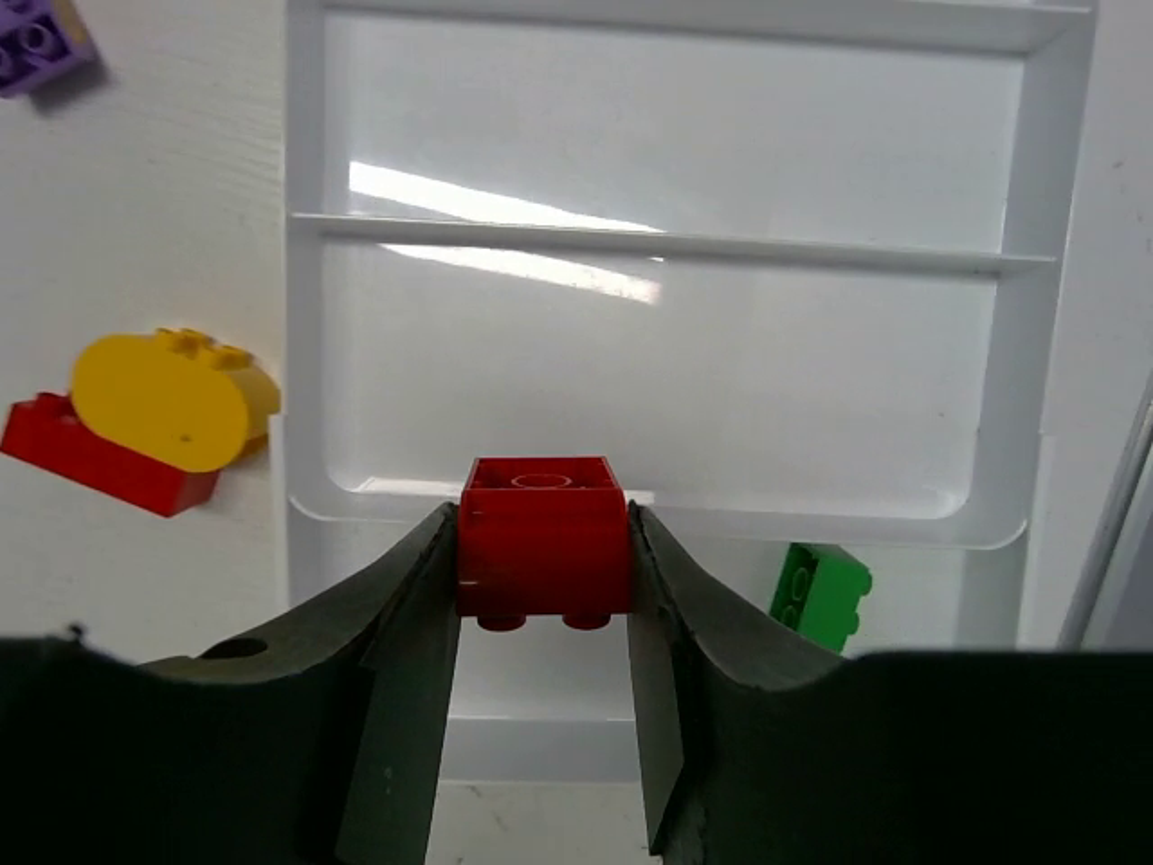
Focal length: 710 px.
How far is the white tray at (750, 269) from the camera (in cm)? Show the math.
True span ≈ 26.7 cm
Opposite edges: (288, 253), (1061, 277)
Span in pixels = √((1061 − 288)² + (277 − 253)²) = 773 px
Depth = focal length × true span / span in pixels = 710 × 26.7 / 773 = 24.5 cm
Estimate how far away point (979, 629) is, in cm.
28.4
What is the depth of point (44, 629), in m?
0.289
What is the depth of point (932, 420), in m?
0.279
